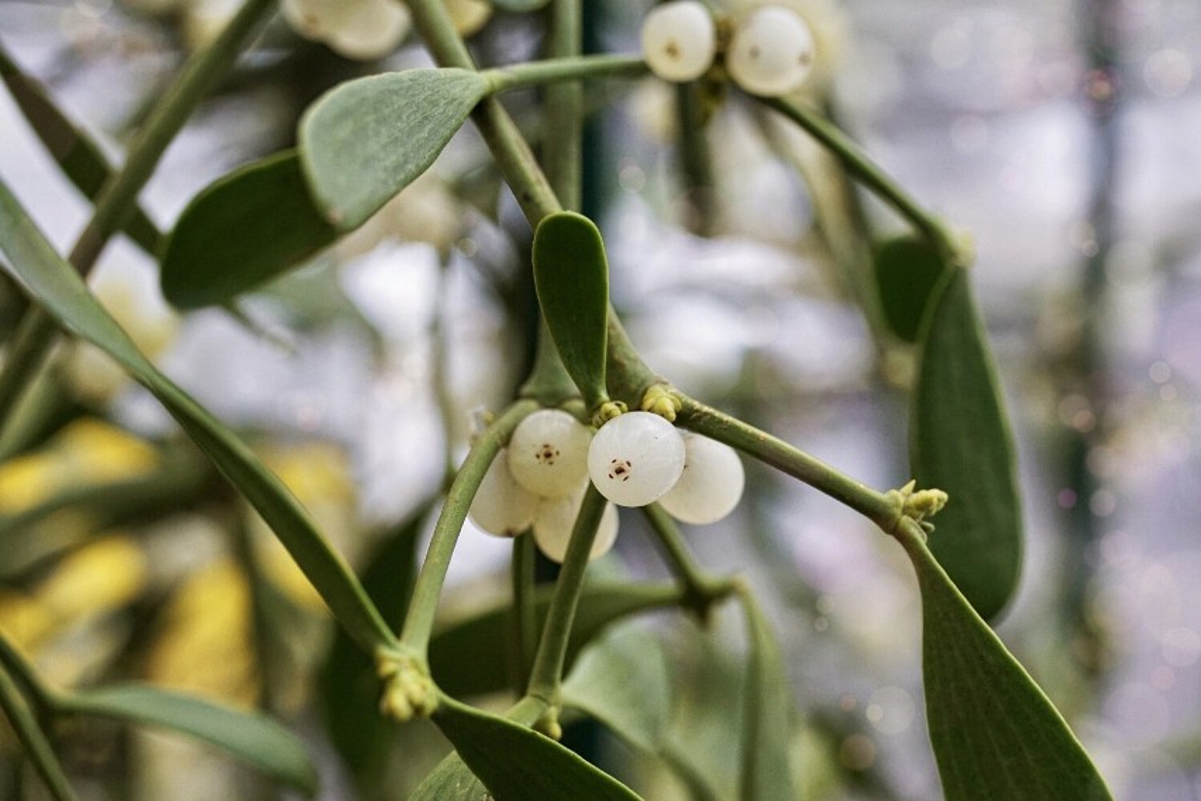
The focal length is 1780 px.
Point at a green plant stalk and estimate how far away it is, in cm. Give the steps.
Pixel: (454, 525)
Endpoints: (403, 643), (519, 401)
Apparent size = sqrt((519 - 403)^2 + (643 - 401)^2) = 268 px
Physical size: about 2.2 cm
Depth = focal length * physical size / apparent size = 1780 * 2.2 / 268 = 14.6 cm
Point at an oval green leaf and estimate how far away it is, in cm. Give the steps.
Pixel: (966, 450)
Endpoints: (943, 278), (988, 616)
Apparent size = sqrt((988 - 943)^2 + (616 - 278)^2) = 341 px
Physical size: about 3.5 cm
Depth = focal length * physical size / apparent size = 1780 * 3.5 / 341 = 18.3 cm
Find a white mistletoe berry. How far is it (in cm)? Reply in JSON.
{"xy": [636, 459], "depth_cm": 14.7}
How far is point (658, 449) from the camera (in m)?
0.15
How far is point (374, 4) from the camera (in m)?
0.21
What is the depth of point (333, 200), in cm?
12.9
